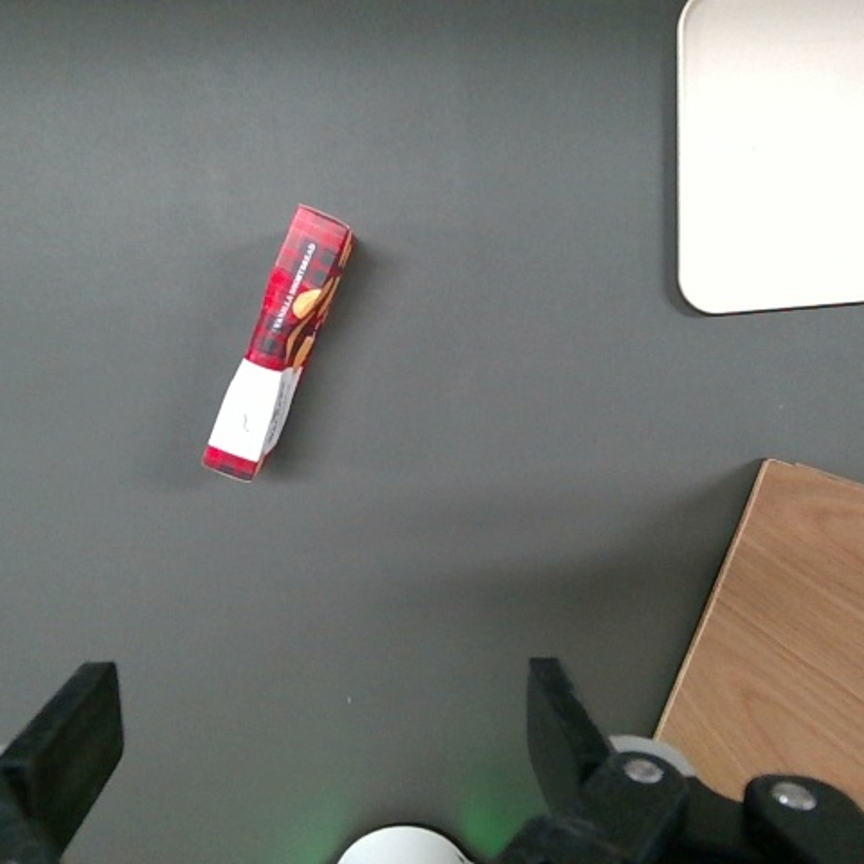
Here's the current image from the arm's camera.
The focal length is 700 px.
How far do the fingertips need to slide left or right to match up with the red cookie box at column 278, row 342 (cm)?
Left 5.7 centimeters.
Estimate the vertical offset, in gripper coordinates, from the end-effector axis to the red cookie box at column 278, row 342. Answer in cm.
Up 6.4 centimeters.
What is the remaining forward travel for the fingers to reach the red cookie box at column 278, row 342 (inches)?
About 15.5 inches.
